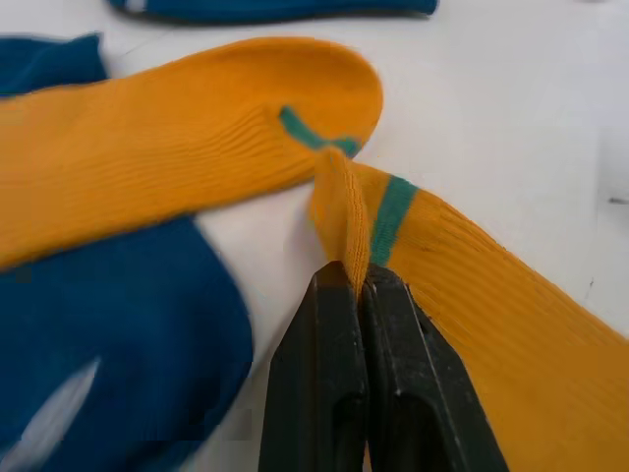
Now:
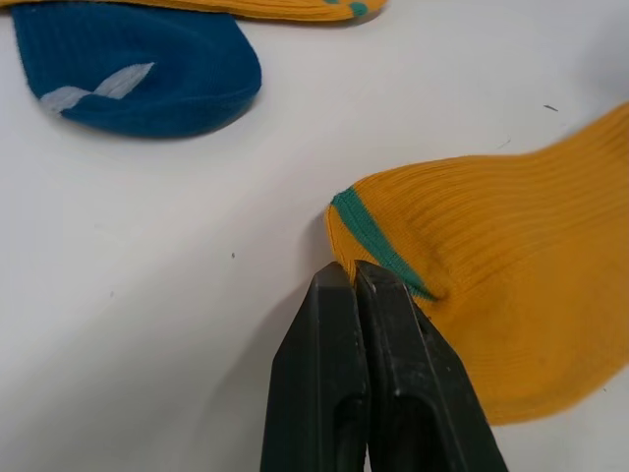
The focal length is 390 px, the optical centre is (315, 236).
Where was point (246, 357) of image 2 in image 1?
out of view
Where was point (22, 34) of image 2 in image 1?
out of view
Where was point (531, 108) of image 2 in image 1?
[596, 211]
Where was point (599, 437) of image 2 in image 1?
out of view
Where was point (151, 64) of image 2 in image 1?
[92, 359]
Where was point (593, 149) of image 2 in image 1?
out of view
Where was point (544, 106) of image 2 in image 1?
[611, 201]
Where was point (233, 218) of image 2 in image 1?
out of view
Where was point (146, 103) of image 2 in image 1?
[92, 453]
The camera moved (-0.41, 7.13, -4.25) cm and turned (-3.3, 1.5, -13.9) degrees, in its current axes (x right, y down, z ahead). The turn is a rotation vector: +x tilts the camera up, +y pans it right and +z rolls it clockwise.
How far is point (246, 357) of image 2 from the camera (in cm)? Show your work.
In image 1: out of view, so can't triangulate
Estimated depth ≈ 10.2 cm
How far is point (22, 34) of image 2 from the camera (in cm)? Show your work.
In image 1: out of view, so can't triangulate
Estimated depth ≈ 13.2 cm
